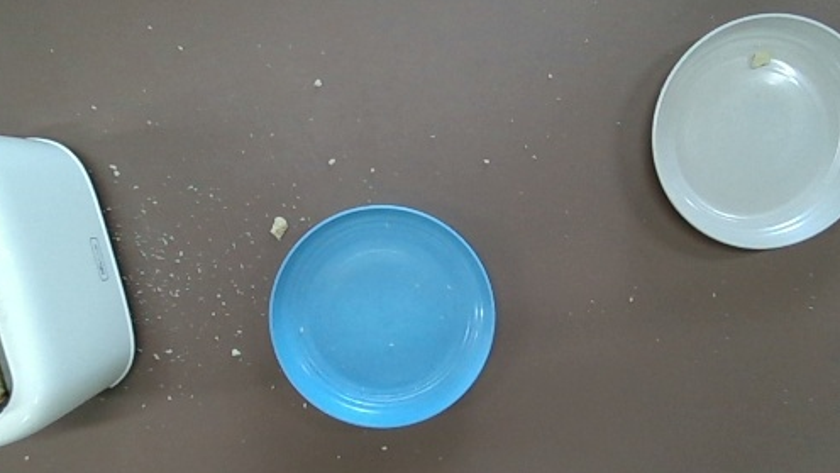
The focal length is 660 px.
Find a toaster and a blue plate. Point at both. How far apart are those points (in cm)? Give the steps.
Toaster: at (12, 197), depth ≈ 45.1 cm
Blue plate: at (380, 304), depth ≈ 59.0 cm
Offset across the image ≈ 26.5 cm
Depth offset = 59.0 − 45.1 = 13.9 cm
Total distance = √(offset across the image² + depth offset²) = √(26.5² + 13.9²) = 29.9 cm
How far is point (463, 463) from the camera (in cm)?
61.2
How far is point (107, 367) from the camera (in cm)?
53.9
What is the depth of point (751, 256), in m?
0.587
